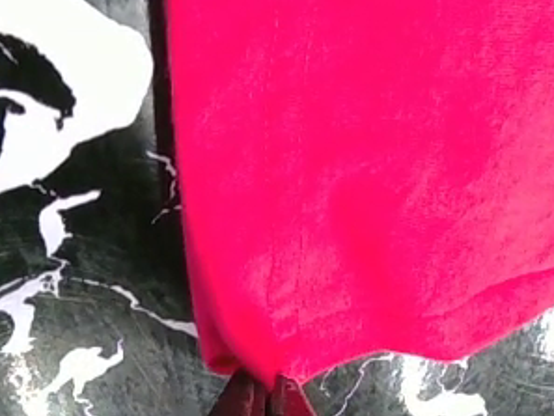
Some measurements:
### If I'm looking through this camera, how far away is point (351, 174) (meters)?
~0.132 meters

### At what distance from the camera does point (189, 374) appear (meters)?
~0.148 meters

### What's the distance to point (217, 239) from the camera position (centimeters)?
~12.7 centimeters

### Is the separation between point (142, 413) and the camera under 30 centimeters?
Yes

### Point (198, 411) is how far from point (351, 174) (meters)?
~0.049 meters

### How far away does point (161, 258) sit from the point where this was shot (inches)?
~5.1 inches

